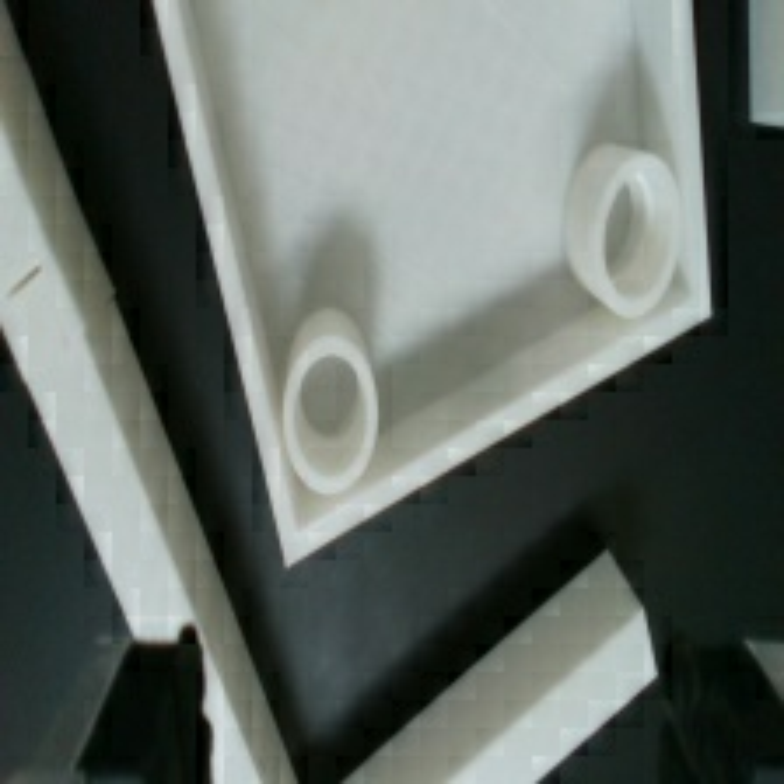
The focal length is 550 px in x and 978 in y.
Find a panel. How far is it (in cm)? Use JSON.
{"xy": [386, 176], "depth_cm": 20.6}
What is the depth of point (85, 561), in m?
0.216
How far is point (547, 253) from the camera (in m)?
0.220
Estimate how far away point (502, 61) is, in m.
0.205
